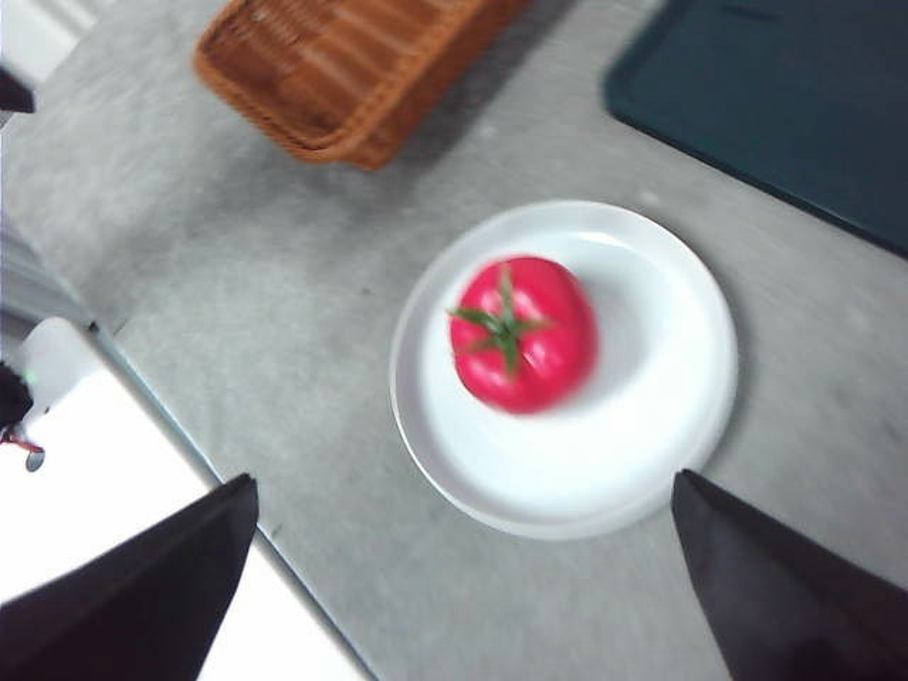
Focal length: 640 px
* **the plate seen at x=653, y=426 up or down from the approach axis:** down
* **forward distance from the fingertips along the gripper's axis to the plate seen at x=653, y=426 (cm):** 18.3
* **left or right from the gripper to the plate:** right
